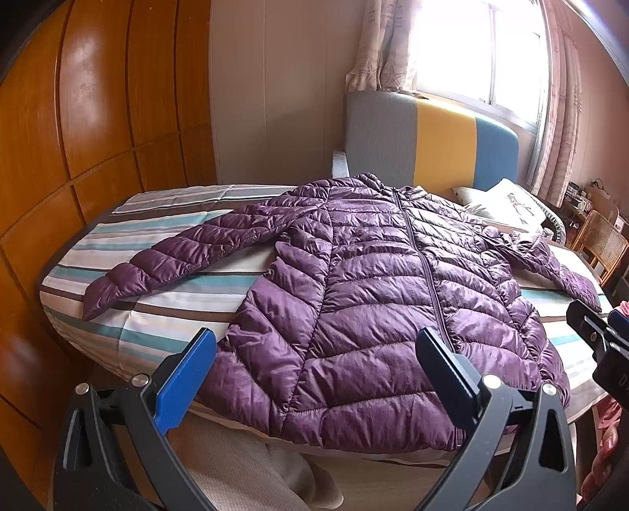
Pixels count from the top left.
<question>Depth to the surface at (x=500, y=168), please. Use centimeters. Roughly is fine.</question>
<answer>106 centimeters</answer>
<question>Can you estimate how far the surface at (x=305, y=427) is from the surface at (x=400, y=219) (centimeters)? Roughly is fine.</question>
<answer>40 centimeters</answer>
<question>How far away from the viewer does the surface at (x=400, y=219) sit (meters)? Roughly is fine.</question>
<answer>0.45 meters</answer>
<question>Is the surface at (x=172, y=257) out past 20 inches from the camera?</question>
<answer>No</answer>
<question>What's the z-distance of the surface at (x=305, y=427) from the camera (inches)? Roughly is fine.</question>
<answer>7 inches</answer>
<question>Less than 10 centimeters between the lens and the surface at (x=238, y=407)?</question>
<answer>No</answer>
